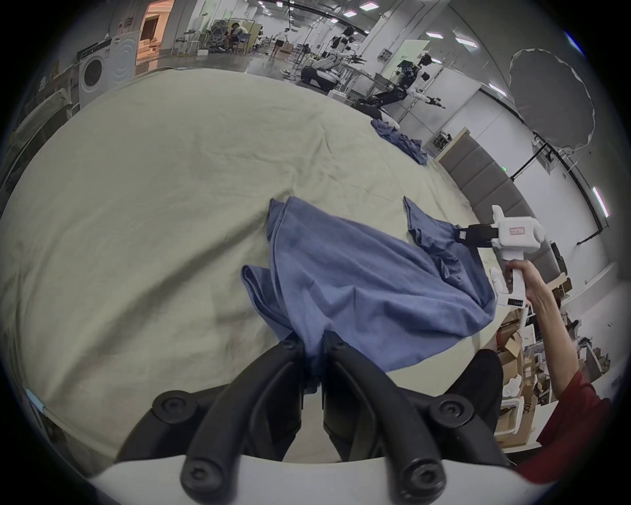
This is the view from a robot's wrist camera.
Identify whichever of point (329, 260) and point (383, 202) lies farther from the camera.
The farther one is point (383, 202).

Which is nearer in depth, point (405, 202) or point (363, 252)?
Point (363, 252) is closest.

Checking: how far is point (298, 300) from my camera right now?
The camera is 12.5 centimeters from point (298, 300).

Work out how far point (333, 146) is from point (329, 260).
Somewhere around 32.8 centimeters.

